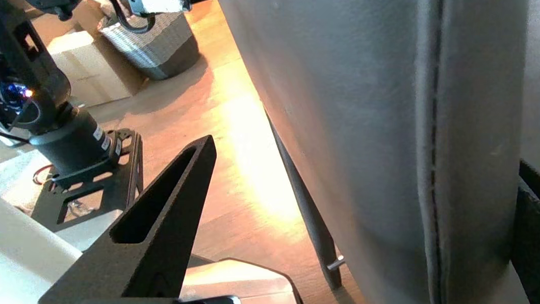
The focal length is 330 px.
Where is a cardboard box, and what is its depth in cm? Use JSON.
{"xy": [106, 80], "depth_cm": 150.9}
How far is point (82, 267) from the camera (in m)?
0.07
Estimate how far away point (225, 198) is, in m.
1.06
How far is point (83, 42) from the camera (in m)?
1.39
